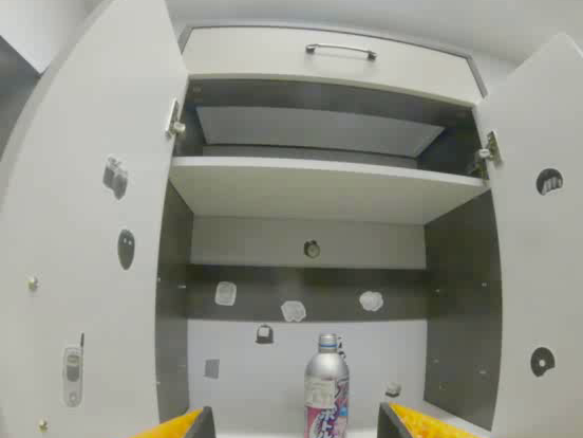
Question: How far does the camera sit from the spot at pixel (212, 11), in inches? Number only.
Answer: 34.1

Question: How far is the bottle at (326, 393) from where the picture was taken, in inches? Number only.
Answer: 14.5

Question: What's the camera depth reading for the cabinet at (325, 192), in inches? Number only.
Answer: 20.9

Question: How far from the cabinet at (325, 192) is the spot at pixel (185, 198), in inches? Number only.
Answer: 9.3

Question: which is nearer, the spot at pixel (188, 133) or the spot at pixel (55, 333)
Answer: spot at pixel (55, 333)

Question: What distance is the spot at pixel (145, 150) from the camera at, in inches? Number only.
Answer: 13.1

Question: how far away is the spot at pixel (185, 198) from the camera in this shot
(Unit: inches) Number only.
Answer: 22.0

